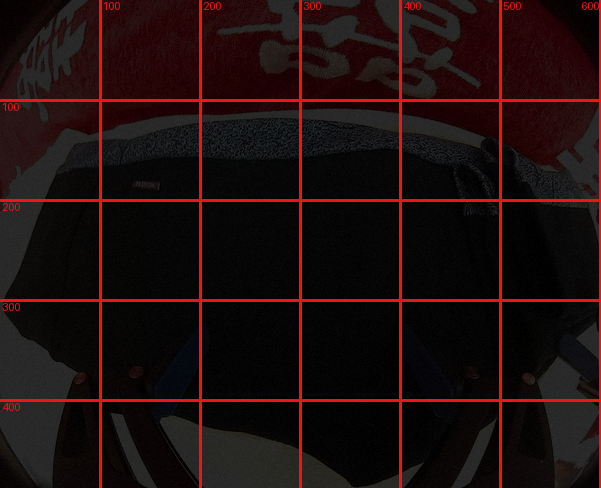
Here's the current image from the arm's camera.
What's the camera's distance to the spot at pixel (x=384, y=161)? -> 16.2 centimeters.
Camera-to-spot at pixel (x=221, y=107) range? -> 17.9 centimeters.
